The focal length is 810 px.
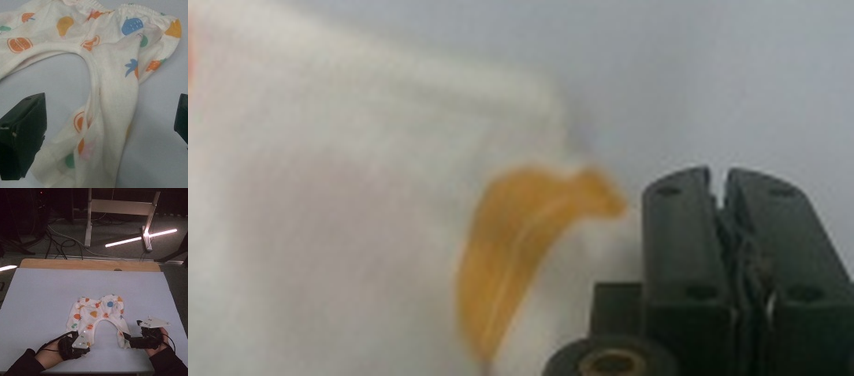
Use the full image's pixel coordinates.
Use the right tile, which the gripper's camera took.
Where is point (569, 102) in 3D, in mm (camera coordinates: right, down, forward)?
(8, -14, 136)

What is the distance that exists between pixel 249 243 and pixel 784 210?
0.274 ft

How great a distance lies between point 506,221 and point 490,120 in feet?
0.058

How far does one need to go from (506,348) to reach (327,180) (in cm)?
4.4

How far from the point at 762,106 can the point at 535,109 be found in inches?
1.48

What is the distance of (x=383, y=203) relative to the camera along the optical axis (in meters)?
0.133

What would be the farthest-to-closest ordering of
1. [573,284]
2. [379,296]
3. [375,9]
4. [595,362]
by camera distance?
1. [375,9]
2. [379,296]
3. [573,284]
4. [595,362]

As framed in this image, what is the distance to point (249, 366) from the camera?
0.413ft

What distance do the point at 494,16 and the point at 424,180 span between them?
3.3cm

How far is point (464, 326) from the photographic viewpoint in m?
0.124

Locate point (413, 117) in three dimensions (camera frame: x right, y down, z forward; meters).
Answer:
(-0.017, -0.012, 0.138)

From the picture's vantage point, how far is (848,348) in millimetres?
74

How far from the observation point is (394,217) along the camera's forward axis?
132 millimetres

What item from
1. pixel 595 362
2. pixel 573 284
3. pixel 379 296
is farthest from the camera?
pixel 379 296

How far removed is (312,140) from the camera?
0.456ft

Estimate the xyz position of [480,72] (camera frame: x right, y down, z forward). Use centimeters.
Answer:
(-0.6, -1.9, 13.9)

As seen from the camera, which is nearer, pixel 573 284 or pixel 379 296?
pixel 573 284

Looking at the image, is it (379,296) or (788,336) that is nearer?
(788,336)

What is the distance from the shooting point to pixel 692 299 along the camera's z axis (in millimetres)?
78

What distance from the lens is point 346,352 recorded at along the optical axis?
0.126 metres

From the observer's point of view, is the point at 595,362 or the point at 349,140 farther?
the point at 349,140

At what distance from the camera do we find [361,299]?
12.8 cm

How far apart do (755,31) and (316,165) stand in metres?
0.076
